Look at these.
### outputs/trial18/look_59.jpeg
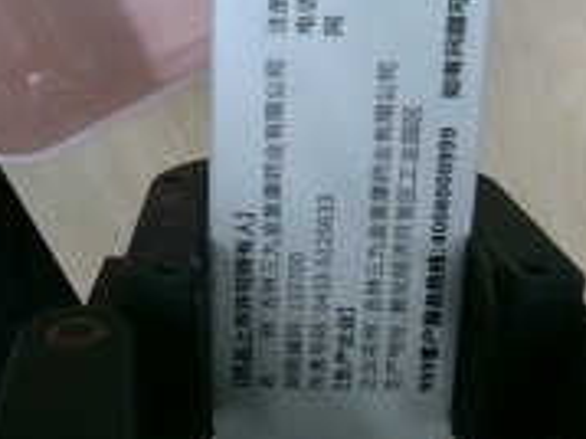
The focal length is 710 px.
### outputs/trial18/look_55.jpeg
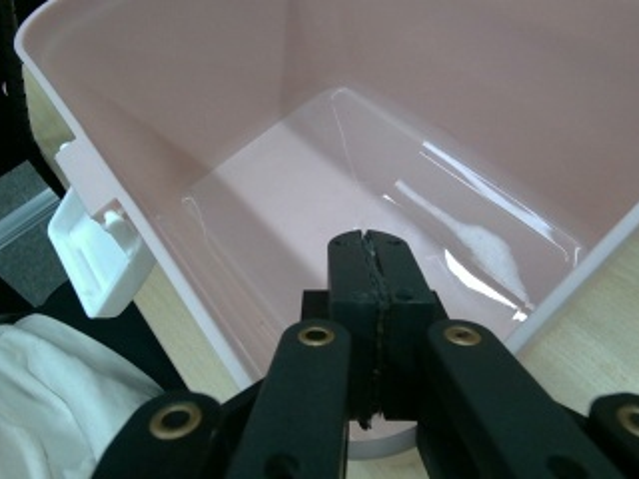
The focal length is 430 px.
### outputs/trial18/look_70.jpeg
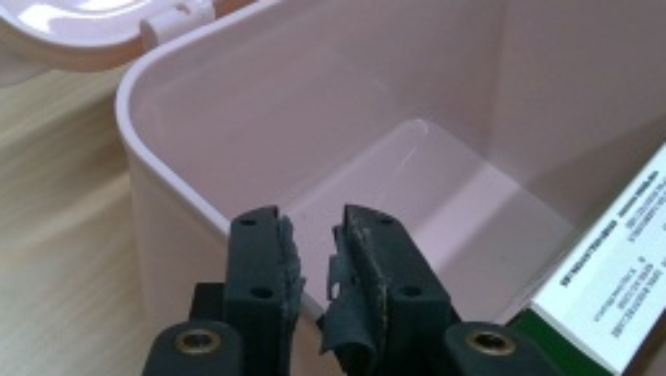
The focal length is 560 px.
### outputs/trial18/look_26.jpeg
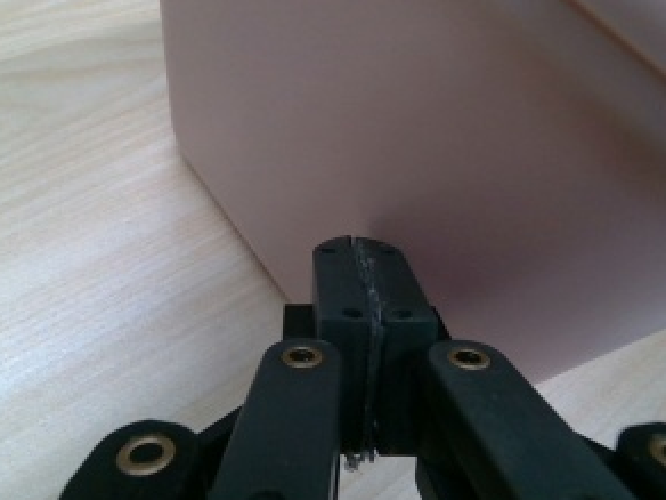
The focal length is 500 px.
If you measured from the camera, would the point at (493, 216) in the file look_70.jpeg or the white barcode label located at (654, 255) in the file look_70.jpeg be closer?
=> The white barcode label located at (654, 255) in the file look_70.jpeg.
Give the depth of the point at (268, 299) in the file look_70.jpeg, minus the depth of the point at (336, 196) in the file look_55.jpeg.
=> -18.3 cm.
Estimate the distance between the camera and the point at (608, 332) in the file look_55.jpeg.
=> Approximately 19.3 cm.
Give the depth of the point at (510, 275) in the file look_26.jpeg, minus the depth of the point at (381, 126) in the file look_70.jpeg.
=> -21.8 cm.
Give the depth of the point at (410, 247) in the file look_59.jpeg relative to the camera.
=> Approximately 8.6 cm.
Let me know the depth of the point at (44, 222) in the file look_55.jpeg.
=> Approximately 113.0 cm.
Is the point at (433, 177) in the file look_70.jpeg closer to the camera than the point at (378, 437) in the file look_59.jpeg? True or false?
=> False.
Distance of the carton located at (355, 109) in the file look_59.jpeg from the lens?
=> Approximately 8.1 cm.
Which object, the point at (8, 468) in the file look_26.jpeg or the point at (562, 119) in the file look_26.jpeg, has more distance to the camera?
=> The point at (8, 468) in the file look_26.jpeg.
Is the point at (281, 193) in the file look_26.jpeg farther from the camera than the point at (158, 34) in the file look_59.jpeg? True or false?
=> False.
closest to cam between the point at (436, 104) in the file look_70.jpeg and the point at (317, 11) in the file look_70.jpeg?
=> The point at (317, 11) in the file look_70.jpeg.
